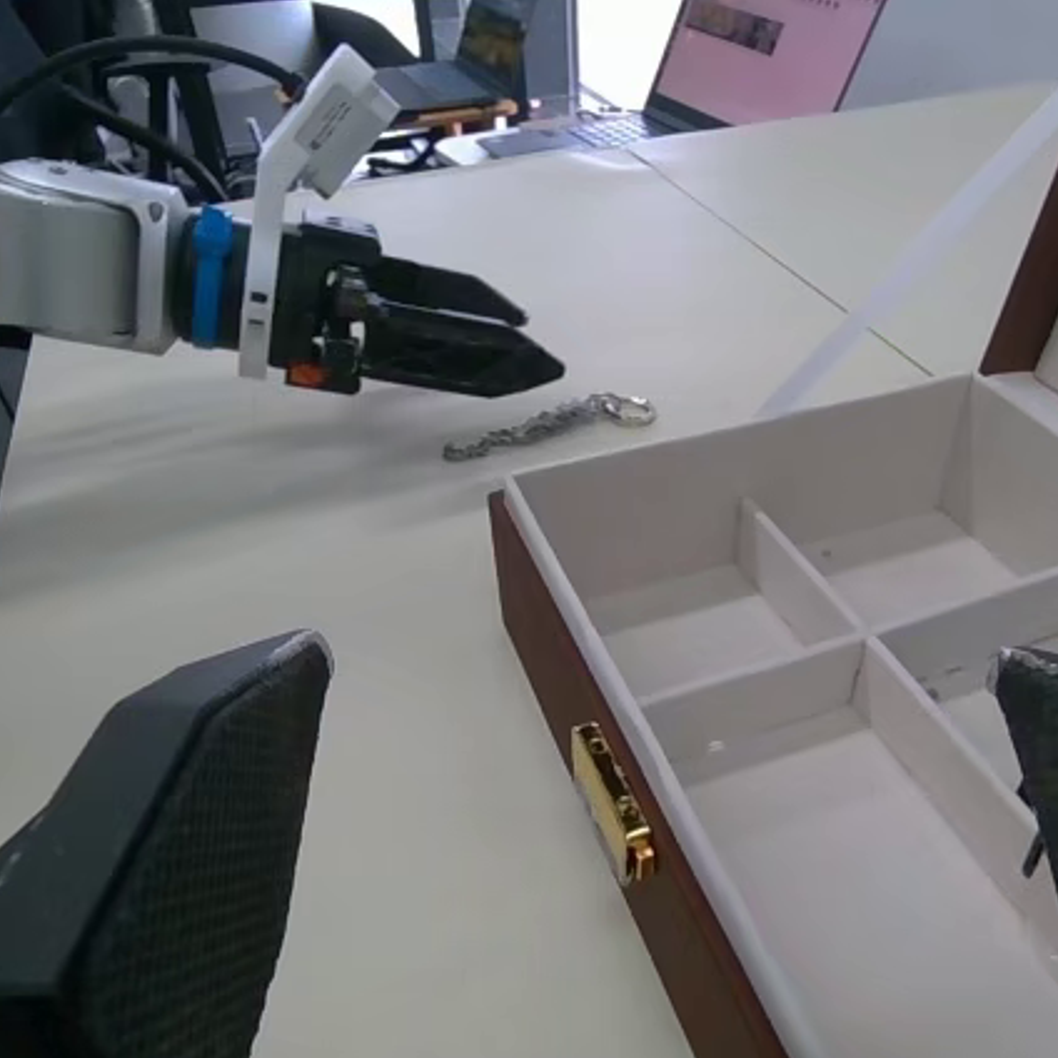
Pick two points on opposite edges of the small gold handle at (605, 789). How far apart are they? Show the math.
Physical size: about 3.6 cm
Edge pixels: (579, 728), (643, 877)
Apparent size = sqrt((643 - 579)^2 + (877 - 728)^2) = 162 px
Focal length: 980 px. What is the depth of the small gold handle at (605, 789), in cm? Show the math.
Distance = focal length * physical size / apparent size = 980 * 3.6 / 162 = 21.8 cm
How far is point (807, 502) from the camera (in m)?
0.318
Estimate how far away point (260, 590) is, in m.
0.333
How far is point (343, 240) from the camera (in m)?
0.350
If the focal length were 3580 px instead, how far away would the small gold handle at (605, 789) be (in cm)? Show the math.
Distance = focal length * physical size / apparent size = 3580 * 3.6 / 162 = 79.6 cm
